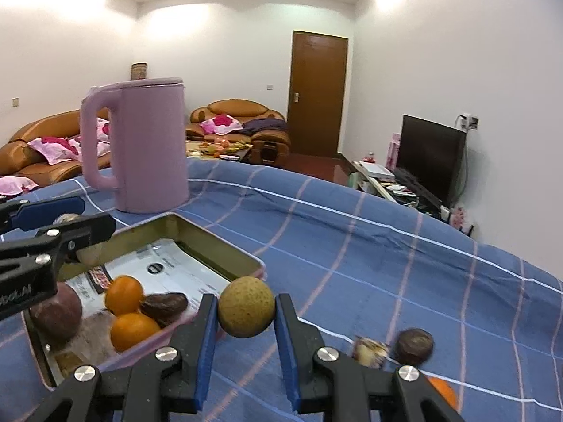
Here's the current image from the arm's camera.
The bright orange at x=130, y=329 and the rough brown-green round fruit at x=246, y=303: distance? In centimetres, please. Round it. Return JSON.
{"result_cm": 12}
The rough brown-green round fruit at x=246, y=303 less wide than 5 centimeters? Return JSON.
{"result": true}
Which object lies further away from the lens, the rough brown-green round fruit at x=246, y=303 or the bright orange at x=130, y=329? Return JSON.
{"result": "bright orange"}
